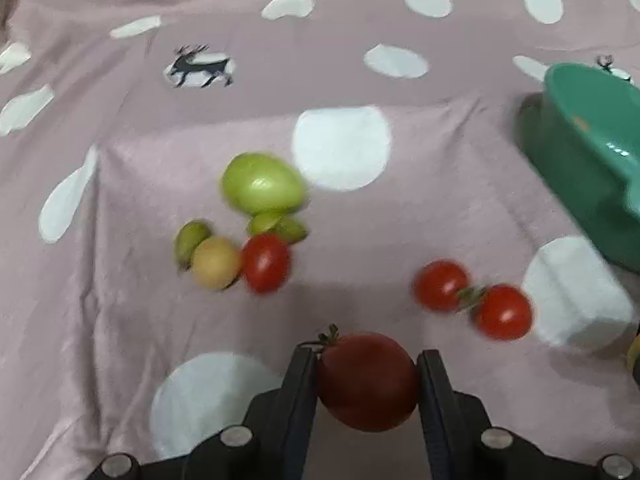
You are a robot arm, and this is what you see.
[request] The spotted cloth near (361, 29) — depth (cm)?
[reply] Roughly 42.0 cm from the viewpoint.
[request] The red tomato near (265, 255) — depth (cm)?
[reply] Roughly 19.3 cm from the viewpoint.
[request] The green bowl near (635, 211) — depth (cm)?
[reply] Roughly 19.4 cm from the viewpoint.
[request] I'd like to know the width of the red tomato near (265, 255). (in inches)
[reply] That'd be about 1.0 in.
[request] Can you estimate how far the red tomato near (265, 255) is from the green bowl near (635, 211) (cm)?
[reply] Approximately 20.3 cm.
